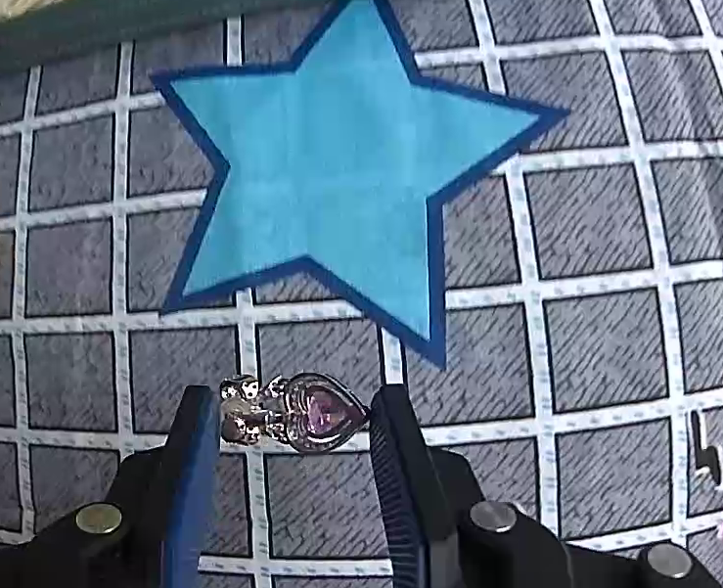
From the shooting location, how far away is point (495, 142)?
7.25 inches

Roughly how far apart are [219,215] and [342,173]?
42 millimetres

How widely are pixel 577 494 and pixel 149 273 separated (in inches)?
6.03

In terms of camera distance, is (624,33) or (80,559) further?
(624,33)

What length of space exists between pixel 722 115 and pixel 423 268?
4.74 inches

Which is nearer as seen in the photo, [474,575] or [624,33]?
[474,575]

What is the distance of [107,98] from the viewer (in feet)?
0.660

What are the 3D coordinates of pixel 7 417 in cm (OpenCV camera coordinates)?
(-12.7, 4.7, 18.9)

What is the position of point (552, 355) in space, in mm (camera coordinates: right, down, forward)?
(57, 19, 174)

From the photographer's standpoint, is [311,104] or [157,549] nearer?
[157,549]

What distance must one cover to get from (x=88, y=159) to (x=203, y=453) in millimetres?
148

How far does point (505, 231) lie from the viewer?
180 mm

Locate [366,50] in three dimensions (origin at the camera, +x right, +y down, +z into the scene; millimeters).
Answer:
(3, -82, 193)

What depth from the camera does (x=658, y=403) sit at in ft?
0.551

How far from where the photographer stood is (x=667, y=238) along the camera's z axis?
0.174 m

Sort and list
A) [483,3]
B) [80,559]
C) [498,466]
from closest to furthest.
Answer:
1. [80,559]
2. [498,466]
3. [483,3]

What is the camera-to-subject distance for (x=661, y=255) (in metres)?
0.173

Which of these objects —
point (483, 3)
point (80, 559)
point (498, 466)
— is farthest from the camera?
point (483, 3)

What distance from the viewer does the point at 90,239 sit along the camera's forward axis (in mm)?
194

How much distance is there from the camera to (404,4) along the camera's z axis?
0.194m

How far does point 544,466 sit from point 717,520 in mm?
66

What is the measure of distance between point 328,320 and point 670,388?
0.359ft

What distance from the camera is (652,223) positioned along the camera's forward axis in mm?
175
